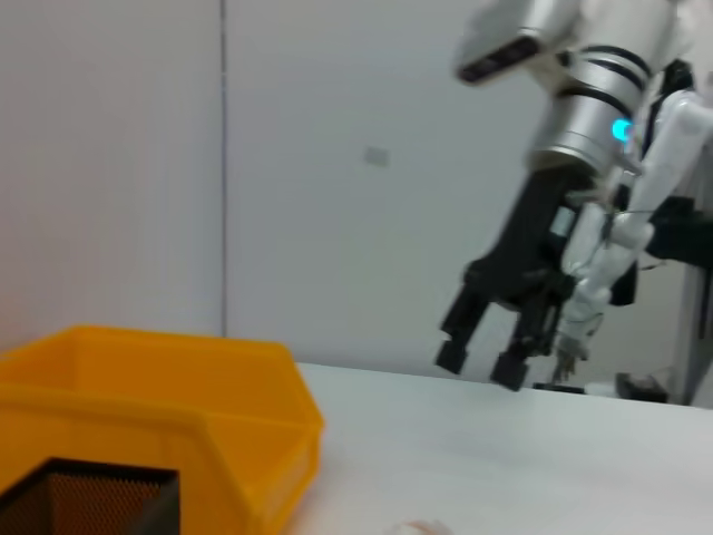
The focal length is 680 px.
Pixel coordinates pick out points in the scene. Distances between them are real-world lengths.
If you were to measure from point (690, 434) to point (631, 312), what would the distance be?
1914 mm

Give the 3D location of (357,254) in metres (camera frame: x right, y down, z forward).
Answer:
(0.010, -0.019, 0.821)

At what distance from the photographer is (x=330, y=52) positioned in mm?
792

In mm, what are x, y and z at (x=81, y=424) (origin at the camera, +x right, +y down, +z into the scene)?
(-158, 91, 405)

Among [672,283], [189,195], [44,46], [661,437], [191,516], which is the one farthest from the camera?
[672,283]

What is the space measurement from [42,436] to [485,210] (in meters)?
0.533

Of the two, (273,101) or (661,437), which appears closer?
(661,437)

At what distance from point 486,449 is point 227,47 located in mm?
543

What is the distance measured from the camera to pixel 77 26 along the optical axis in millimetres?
574

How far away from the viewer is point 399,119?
78.9cm

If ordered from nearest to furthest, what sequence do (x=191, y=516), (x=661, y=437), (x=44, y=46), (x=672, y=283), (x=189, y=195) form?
(x=191, y=516) → (x=44, y=46) → (x=661, y=437) → (x=189, y=195) → (x=672, y=283)

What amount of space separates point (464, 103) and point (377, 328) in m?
0.283

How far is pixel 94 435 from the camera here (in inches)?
15.93

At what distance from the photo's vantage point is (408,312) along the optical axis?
81.8 centimetres

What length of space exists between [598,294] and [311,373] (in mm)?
1192

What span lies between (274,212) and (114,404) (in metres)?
0.466

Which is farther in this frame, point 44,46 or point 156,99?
point 156,99

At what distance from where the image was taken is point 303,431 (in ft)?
1.631

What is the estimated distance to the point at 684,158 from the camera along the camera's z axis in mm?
1649

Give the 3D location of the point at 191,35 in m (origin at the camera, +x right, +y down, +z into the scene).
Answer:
(-0.173, -0.258, 0.750)

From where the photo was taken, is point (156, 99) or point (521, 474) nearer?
point (521, 474)

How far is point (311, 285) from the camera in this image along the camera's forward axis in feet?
2.746

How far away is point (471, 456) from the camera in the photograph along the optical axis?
1.934 ft
